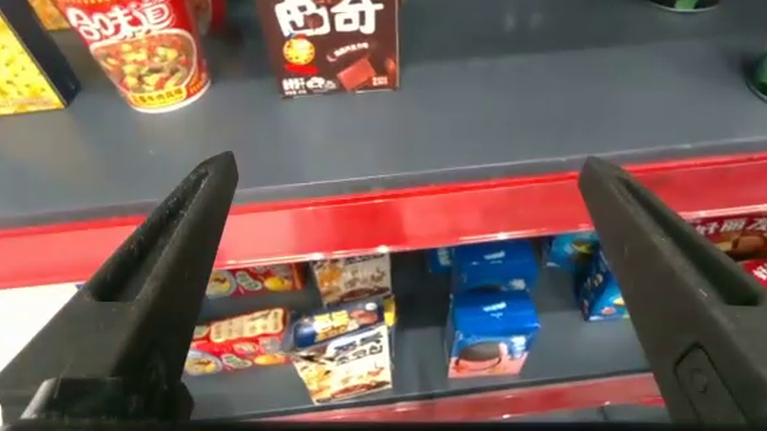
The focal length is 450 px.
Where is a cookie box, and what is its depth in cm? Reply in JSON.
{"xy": [326, 14], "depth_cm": 28.8}
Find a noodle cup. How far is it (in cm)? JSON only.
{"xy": [119, 14], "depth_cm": 27.4}
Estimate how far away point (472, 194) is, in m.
0.28
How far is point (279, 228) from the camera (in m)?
0.28
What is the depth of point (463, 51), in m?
0.37
